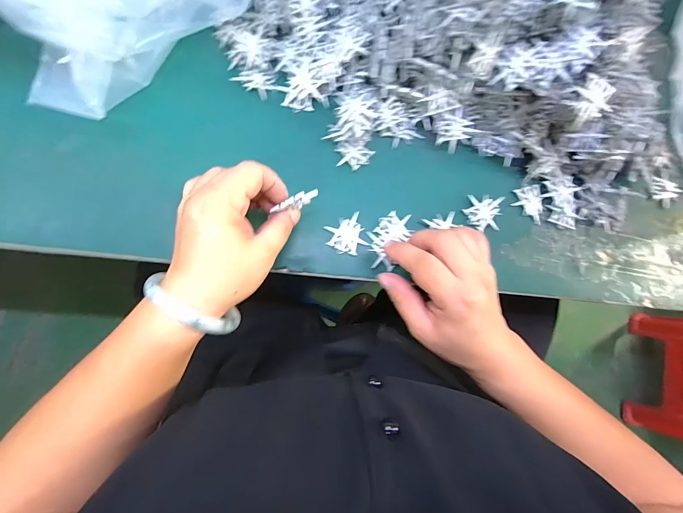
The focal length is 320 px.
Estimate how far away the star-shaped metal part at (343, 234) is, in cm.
29.5
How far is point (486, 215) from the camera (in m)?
0.312
